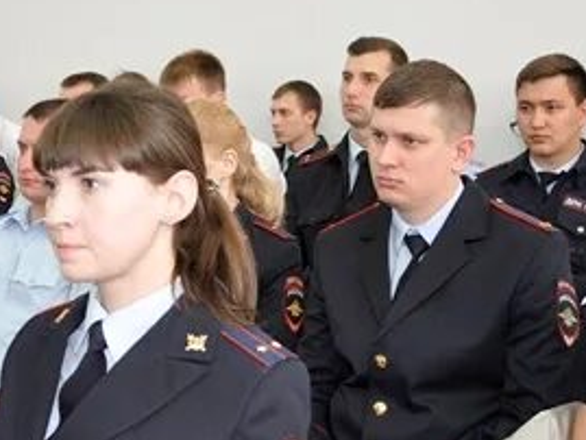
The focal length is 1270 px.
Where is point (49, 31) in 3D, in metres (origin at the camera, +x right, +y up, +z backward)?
(-1.20, 0.92, -6.14)

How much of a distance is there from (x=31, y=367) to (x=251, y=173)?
1700 millimetres

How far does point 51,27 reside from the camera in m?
6.13

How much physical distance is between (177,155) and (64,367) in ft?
1.11

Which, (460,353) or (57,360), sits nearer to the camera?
(57,360)

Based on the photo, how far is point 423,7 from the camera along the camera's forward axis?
508cm

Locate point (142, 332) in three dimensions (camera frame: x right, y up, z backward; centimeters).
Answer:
(-21, -15, -174)

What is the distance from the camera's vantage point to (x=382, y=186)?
8.39 feet

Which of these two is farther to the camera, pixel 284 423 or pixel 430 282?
pixel 430 282

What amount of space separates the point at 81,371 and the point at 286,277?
1413 millimetres

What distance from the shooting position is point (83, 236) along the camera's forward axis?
1.69m

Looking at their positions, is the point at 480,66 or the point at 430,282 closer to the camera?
the point at 430,282

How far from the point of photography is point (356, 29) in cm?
529

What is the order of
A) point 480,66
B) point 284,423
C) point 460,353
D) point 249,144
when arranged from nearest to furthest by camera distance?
point 284,423
point 460,353
point 249,144
point 480,66

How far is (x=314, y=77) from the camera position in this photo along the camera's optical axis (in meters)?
5.44

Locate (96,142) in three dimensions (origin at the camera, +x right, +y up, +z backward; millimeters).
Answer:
(-265, 105, -1702)

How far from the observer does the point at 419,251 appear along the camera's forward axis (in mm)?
2589

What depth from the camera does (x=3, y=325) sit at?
3323 mm

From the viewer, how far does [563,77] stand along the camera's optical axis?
414 centimetres

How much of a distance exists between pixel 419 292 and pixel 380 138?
0.35 metres

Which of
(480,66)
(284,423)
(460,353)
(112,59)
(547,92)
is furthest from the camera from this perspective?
(112,59)

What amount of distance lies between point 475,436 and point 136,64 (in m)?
3.81

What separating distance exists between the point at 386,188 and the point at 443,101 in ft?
0.73
